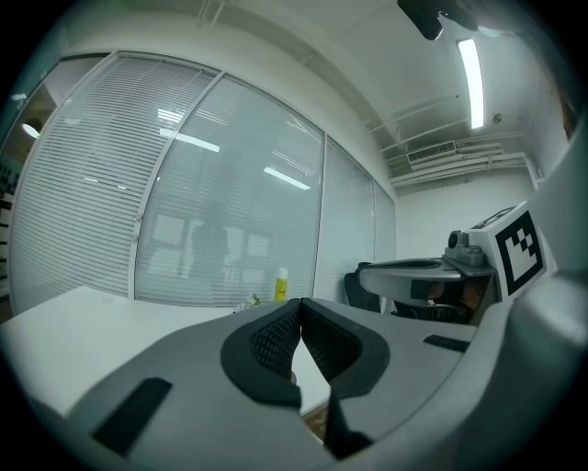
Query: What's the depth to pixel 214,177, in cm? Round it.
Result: 64 cm
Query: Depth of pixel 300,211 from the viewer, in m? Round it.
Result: 0.97 m
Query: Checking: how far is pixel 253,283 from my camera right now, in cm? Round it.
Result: 74 cm
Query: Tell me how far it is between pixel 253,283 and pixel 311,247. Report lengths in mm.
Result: 485 mm
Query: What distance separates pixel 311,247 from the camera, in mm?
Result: 1013 mm
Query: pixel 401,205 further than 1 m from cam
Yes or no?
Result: yes
